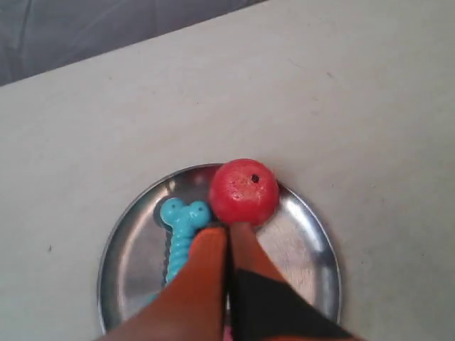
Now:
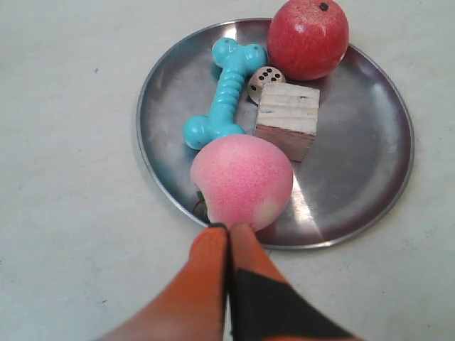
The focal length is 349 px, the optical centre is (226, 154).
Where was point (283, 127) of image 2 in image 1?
hidden
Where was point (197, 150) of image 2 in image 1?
hidden
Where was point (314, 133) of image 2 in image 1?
hidden
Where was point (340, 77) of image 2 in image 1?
[275, 213]
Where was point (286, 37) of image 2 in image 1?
[226, 206]
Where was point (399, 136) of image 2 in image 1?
[329, 272]
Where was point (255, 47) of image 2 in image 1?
[200, 209]
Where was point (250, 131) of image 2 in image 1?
hidden
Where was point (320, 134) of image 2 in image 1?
hidden
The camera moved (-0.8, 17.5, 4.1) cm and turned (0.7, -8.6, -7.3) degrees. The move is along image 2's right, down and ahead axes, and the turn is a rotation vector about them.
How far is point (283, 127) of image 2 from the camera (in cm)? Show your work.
Same point in image 1: hidden, so can't triangulate
Depth: about 29.2 cm
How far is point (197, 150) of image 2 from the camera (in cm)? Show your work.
Same point in image 1: hidden, so can't triangulate
Depth: about 33.0 cm
